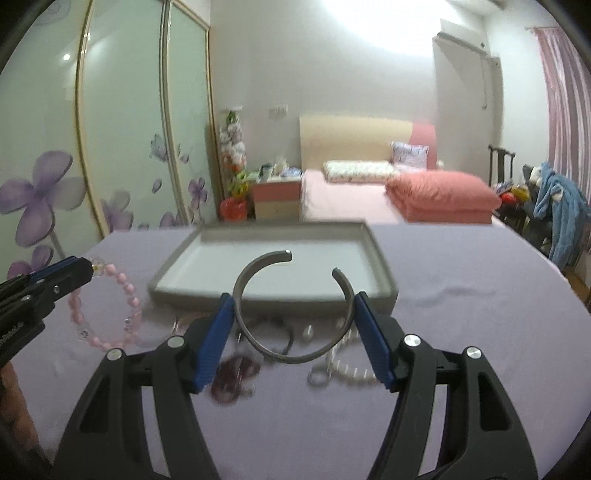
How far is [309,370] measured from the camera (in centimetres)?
19.7

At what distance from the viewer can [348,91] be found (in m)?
1.87

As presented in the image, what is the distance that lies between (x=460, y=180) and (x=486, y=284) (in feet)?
3.86

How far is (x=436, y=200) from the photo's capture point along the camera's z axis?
106.3 cm

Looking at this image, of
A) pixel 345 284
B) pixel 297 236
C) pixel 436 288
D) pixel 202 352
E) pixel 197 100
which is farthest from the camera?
pixel 197 100

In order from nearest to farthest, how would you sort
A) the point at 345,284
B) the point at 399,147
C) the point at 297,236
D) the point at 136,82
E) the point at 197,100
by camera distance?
the point at 345,284 → the point at 297,236 → the point at 136,82 → the point at 197,100 → the point at 399,147

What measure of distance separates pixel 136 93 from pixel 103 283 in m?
1.25

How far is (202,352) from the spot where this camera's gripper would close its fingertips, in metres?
0.07

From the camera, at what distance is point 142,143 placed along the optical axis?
106.3 cm

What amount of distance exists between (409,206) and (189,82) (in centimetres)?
196.7

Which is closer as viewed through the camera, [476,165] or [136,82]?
[136,82]

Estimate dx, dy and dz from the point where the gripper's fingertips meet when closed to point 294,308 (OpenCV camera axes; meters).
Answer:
(-0.002, 0.042, 0.125)

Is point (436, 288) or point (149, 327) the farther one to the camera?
point (436, 288)

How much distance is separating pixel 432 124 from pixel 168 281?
2724 millimetres

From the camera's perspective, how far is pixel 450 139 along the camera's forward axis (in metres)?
1.97

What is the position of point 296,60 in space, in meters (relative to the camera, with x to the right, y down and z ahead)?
(0.015, -1.792, 1.738)

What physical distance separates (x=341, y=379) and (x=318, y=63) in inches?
97.08

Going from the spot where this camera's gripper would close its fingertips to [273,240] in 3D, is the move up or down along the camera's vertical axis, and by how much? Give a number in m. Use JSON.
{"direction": "up", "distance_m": 0.037}

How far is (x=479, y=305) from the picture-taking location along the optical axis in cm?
23.4

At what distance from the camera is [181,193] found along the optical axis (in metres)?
1.54

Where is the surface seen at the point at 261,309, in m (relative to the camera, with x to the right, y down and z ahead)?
(-0.039, 0.081, 0.259)

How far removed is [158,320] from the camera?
0.25m

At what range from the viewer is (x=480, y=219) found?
1070 mm

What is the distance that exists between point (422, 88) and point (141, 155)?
266.3 centimetres

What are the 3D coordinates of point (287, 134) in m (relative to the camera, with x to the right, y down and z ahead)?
(-0.067, -1.073, 2.114)

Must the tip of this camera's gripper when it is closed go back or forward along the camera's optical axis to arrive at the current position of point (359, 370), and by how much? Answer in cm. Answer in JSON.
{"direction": "forward", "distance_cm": 6.1}

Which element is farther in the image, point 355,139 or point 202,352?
point 355,139
